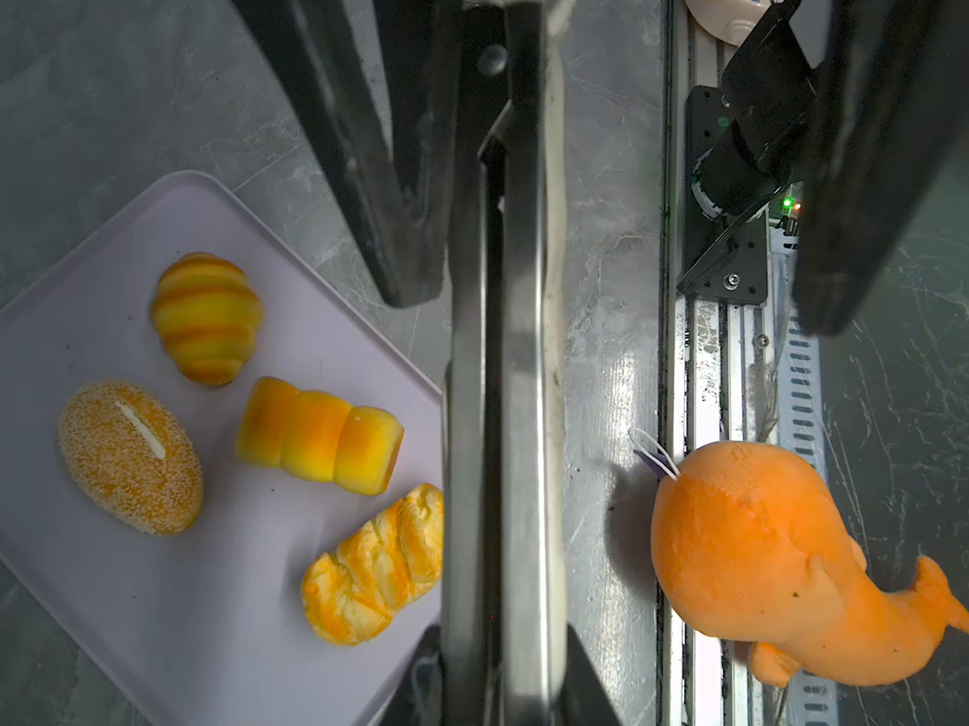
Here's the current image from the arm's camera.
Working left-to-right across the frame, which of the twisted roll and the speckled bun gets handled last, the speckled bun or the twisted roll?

The twisted roll

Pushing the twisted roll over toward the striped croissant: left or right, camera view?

Left

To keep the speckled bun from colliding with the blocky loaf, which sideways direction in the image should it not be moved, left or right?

Right

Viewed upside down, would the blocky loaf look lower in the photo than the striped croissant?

No

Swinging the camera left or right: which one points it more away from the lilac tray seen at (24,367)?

Right

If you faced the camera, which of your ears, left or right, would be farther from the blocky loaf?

Left

